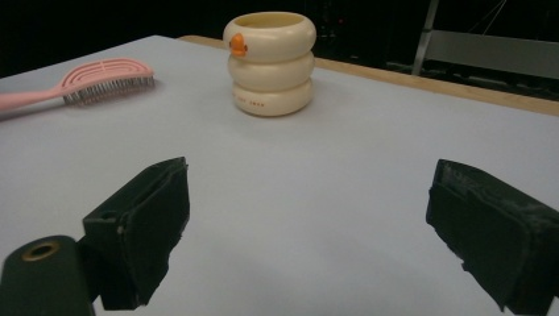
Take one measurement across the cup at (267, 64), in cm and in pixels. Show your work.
Real size ≈ 9.4 cm
Edges: (228, 64), (313, 64)
Size in the image = 313 - 228 = 85 px
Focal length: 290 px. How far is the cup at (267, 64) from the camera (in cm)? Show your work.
Depth = focal length · real size / size in the image = 290 · 9.4 / 85 = 32.1 cm
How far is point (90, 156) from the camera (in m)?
0.289
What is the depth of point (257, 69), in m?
0.301
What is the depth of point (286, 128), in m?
0.320
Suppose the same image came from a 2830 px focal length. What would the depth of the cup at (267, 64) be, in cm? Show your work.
Depth = focal length · real size / size in the image = 2830 · 9.4 / 85 = 313.0 cm
